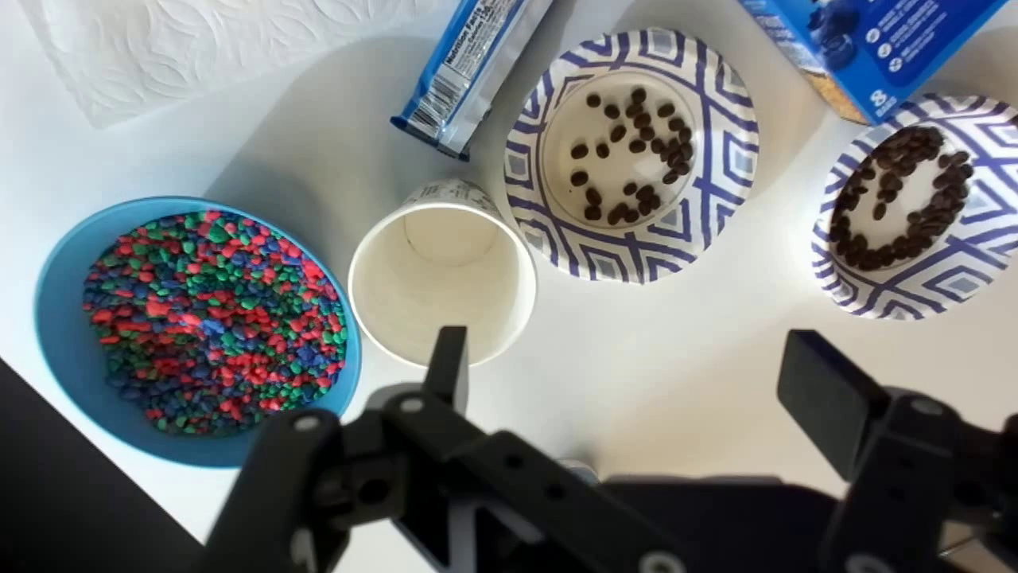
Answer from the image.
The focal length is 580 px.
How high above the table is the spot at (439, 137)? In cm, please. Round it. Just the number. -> 2
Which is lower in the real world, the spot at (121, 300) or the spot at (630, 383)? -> spot at (630, 383)
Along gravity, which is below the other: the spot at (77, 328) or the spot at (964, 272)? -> spot at (964, 272)
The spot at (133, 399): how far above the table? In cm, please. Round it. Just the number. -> 5
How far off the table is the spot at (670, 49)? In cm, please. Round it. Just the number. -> 3
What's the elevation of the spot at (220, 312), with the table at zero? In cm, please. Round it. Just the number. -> 4
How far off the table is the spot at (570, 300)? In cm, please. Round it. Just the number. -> 0
